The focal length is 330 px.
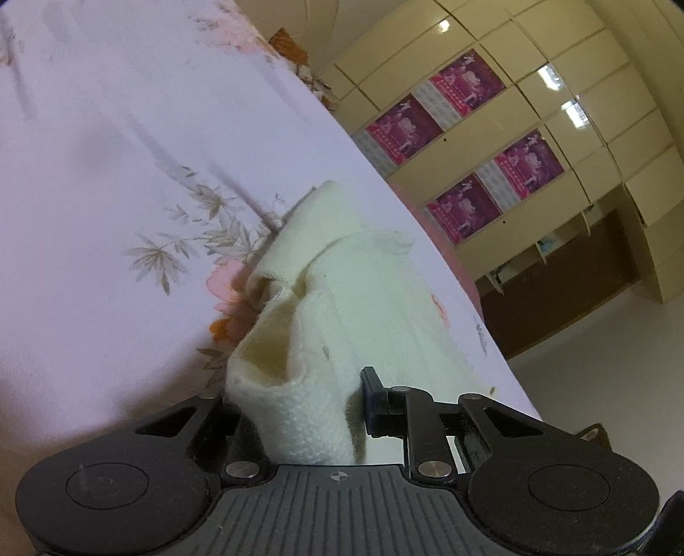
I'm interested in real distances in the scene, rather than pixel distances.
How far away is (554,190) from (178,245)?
2.70 meters

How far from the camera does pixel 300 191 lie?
22.5cm

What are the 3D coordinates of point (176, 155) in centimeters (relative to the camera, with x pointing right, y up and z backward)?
(-8.5, 6.5, -14.6)

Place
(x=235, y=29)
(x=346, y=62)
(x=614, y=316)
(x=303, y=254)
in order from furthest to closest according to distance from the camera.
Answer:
(x=614, y=316), (x=346, y=62), (x=235, y=29), (x=303, y=254)

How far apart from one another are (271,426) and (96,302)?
0.224ft

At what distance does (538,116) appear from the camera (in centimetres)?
191.7

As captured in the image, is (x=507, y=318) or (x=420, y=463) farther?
(x=507, y=318)

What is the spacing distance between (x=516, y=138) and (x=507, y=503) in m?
2.61

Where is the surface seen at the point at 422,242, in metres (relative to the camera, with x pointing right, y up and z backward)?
(0.102, 0.046, -0.411)

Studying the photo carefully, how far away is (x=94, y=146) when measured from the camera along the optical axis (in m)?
0.10

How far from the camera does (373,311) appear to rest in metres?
0.18

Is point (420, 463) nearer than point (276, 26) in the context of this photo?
Yes

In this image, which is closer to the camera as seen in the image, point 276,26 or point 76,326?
point 76,326

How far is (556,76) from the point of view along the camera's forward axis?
1.73 m

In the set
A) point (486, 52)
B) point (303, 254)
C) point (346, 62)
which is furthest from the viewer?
point (346, 62)

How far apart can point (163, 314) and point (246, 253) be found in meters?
0.06

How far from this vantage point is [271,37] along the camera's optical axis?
137.7cm

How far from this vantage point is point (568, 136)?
1886 mm

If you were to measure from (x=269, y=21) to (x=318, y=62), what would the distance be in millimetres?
909

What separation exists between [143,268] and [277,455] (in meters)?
0.08

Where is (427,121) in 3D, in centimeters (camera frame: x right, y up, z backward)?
(64.0, 118.0, -220.3)

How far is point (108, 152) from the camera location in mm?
109

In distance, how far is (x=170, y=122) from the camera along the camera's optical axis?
0.15 m
